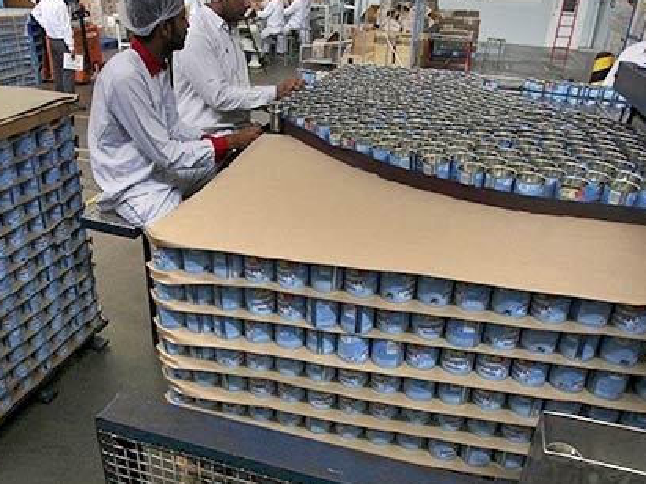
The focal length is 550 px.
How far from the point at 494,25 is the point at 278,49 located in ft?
28.5

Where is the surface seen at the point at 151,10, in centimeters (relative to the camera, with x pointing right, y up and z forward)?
(-79, 106, 242)

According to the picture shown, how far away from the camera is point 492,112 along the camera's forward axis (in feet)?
7.83

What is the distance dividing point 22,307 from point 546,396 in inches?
92.6

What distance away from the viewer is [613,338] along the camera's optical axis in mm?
1343

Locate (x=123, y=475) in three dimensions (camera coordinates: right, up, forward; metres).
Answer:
(-0.43, -0.51, 1.15)

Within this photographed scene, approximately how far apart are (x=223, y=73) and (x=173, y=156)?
1.11 metres

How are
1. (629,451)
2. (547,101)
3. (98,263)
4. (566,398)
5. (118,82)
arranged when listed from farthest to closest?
(98,263), (547,101), (118,82), (566,398), (629,451)

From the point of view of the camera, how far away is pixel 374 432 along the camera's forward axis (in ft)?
5.17

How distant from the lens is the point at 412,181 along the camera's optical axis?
1766 mm

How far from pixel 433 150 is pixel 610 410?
33.6 inches

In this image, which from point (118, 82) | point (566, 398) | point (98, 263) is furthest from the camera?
point (98, 263)

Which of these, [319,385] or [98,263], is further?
[98,263]

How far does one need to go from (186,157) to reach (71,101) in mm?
744

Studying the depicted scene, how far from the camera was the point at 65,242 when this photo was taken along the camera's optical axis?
2798 mm

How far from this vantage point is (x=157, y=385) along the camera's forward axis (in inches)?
117

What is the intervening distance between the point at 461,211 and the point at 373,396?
56cm

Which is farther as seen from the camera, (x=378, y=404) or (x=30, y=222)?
(x=30, y=222)

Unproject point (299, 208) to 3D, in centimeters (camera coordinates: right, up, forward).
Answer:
(-7, 10, 158)

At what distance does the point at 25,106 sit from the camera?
2.41 meters

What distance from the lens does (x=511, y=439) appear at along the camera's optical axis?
4.88 feet

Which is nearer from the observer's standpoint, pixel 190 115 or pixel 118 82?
pixel 118 82

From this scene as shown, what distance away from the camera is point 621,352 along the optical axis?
4.39 ft
